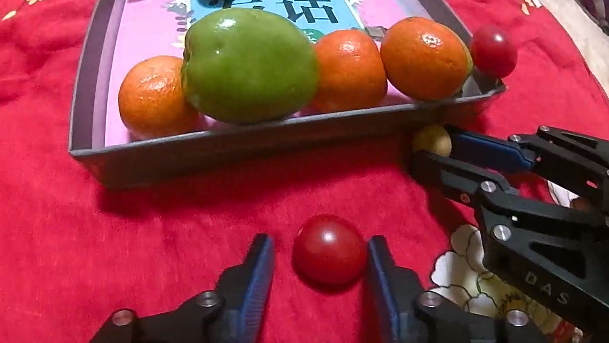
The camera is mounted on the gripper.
the red tomato located at column 329, row 248 width ... 3.0 centimeters
